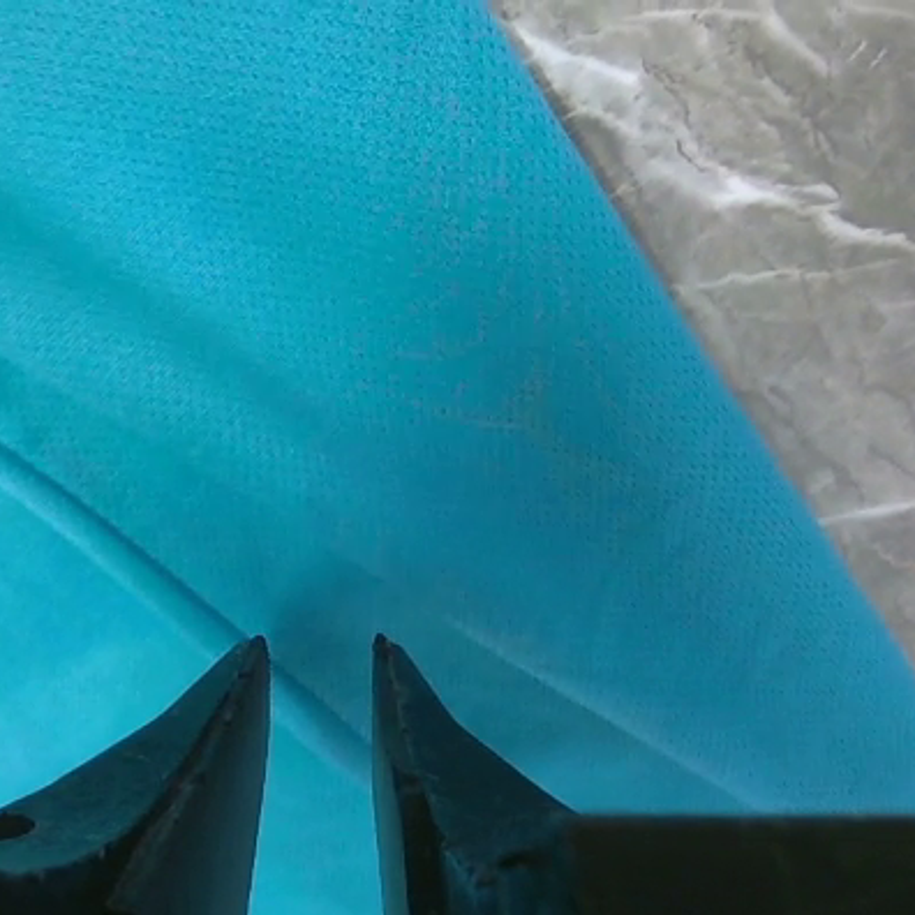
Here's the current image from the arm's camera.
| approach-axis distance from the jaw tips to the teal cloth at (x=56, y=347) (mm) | 32 |
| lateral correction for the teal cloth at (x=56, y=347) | left |
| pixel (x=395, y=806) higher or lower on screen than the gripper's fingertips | lower |
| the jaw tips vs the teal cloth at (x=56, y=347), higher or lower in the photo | lower |
